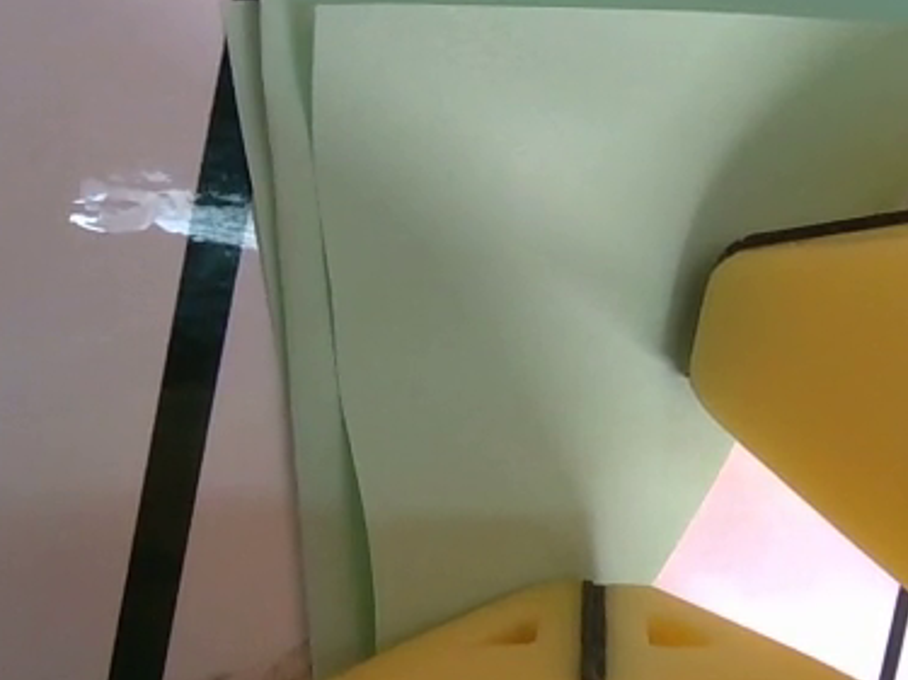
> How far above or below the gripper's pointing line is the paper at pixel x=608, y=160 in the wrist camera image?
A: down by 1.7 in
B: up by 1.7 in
B
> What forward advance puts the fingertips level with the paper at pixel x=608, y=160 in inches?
0.5 in
